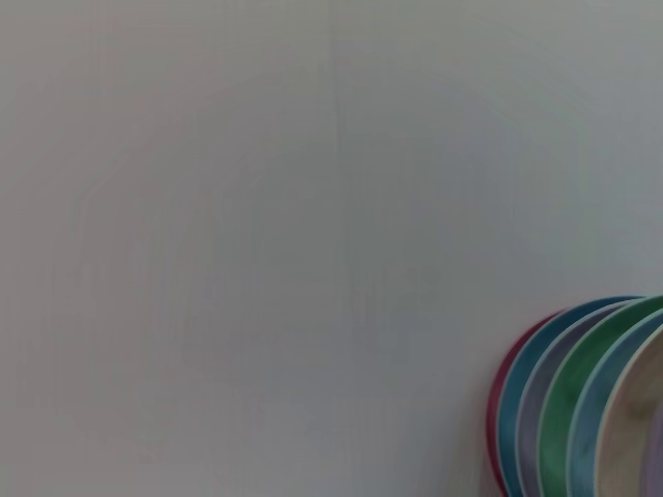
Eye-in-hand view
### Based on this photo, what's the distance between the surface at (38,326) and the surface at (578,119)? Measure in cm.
Approx. 44.4 centimeters.

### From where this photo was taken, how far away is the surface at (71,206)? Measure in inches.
Approx. 19.5 inches.

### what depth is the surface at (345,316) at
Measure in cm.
Approx. 48.1 centimeters.

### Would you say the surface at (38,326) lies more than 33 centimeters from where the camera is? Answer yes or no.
Yes.

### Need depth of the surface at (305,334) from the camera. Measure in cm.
Approx. 48.0 centimeters.

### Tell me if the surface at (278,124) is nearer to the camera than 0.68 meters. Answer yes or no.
Yes.

